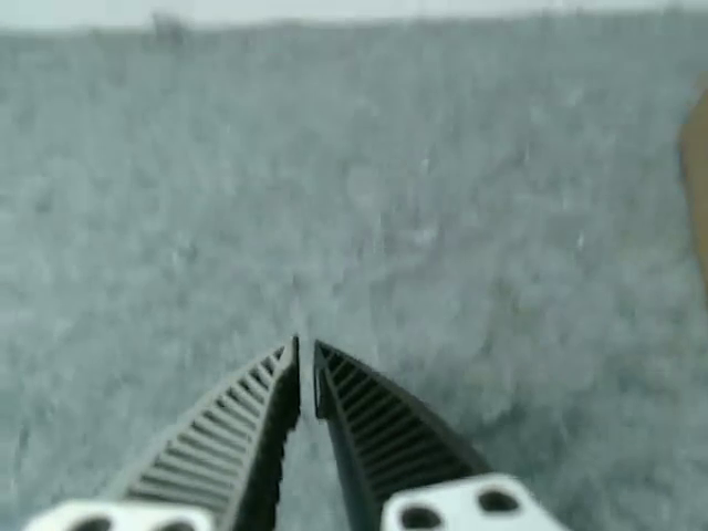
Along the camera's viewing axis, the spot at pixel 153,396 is 19.4 centimetres out.
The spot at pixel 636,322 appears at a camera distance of 19.8 centimetres.
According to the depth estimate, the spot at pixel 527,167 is 24.8 centimetres from the camera.
